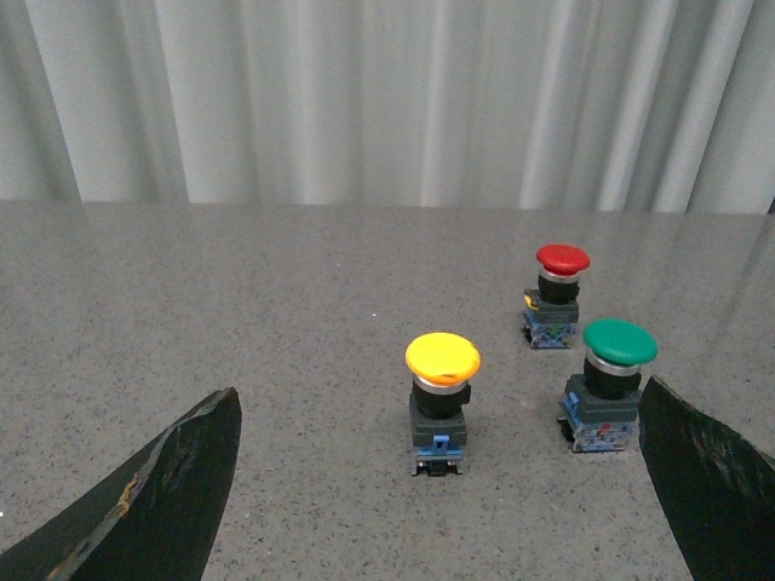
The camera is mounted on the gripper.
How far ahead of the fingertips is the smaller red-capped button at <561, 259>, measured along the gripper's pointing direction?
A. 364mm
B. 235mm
B.
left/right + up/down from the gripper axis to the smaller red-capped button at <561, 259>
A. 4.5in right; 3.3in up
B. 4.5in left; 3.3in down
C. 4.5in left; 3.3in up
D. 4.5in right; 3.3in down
D.
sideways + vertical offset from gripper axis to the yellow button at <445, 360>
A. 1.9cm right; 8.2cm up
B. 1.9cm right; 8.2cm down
B.
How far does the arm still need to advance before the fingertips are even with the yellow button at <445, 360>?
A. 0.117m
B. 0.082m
A.
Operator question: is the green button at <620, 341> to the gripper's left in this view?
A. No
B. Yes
A.
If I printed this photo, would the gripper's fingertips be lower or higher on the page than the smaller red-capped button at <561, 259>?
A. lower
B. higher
A.
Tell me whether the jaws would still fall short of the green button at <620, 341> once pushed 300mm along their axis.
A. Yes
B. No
B.
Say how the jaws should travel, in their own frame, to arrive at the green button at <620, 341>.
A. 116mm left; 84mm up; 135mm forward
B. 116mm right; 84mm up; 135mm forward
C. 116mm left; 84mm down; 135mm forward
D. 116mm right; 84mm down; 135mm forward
D.
